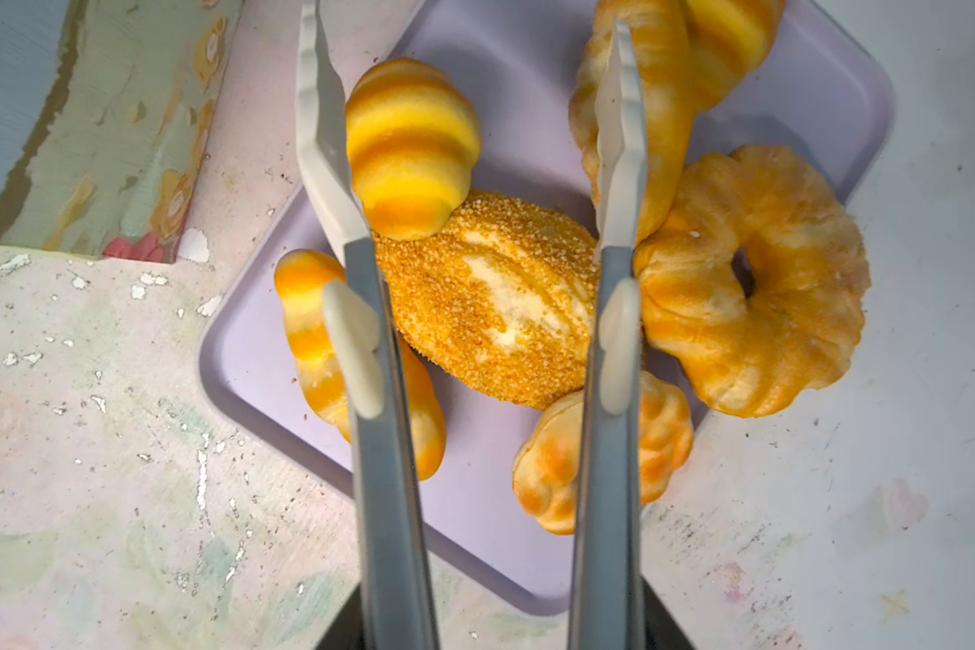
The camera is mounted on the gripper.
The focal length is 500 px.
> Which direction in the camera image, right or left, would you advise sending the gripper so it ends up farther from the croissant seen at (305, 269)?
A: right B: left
A
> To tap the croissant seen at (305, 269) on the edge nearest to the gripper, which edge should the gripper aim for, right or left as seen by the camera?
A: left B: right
B
